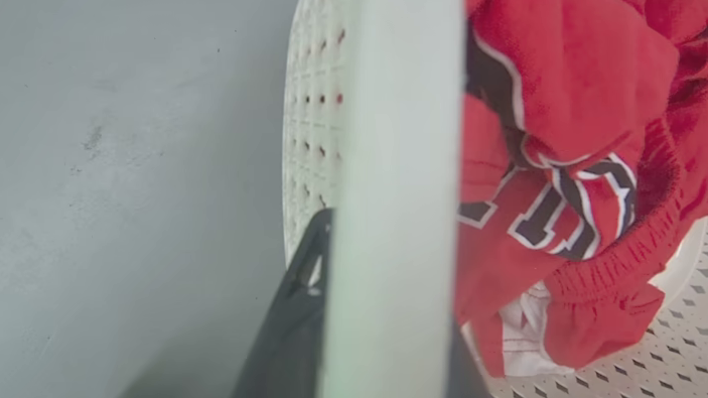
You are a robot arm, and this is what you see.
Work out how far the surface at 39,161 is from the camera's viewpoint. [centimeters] about 35.7 cm
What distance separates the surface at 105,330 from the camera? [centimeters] about 38.6 cm
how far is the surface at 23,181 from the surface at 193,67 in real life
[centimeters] about 14.7 cm
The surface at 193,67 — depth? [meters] about 0.369 m
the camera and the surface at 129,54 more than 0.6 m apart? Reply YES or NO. NO
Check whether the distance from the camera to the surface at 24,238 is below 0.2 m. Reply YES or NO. NO
